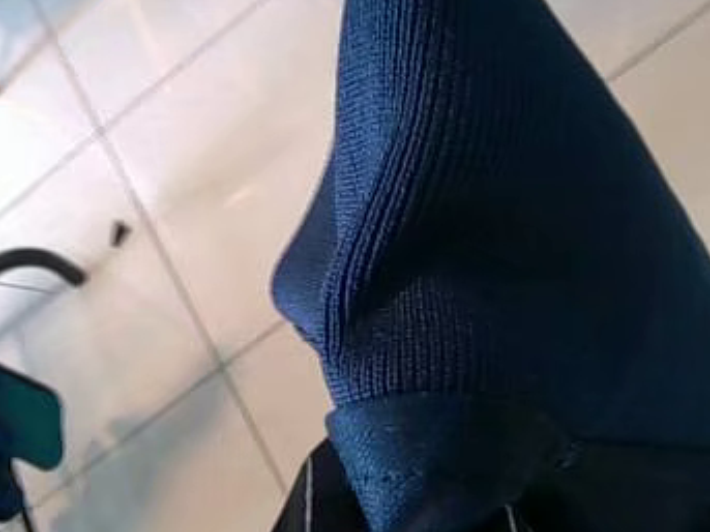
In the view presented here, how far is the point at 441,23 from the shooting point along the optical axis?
0.276ft

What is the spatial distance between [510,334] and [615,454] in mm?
32

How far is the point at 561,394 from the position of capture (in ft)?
0.31

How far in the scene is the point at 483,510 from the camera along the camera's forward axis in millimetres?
76

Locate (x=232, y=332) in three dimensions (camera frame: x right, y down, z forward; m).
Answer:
(-0.163, 0.089, 1.126)

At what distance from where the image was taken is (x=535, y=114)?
90 mm

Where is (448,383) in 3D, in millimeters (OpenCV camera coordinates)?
(9, 11, 80)

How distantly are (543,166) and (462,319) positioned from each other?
0.81 inches

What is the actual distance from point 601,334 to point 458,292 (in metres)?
0.03

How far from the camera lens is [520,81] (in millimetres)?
88

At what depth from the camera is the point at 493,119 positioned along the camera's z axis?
0.09m

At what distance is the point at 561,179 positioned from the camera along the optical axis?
96 mm

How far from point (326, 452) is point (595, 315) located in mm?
36

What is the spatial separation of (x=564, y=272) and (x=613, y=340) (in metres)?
0.02

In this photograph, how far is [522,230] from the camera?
9.0 centimetres

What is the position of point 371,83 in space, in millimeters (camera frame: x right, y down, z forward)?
(2, -18, 88)

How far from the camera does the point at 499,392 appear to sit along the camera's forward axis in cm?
8.3
